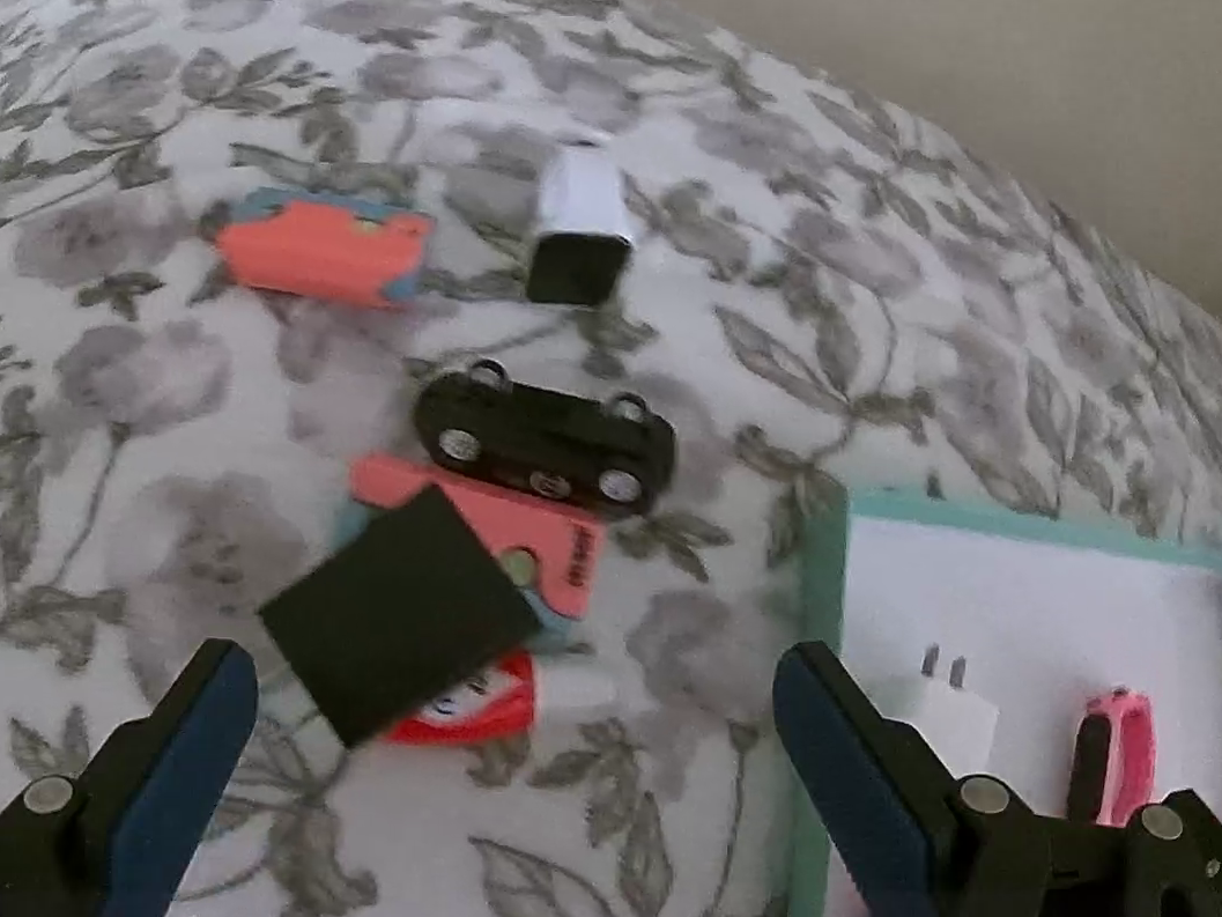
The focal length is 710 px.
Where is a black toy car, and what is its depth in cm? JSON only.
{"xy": [606, 457], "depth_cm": 18.8}
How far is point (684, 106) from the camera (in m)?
0.304
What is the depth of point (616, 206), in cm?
20.2
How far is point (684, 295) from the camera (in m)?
0.249
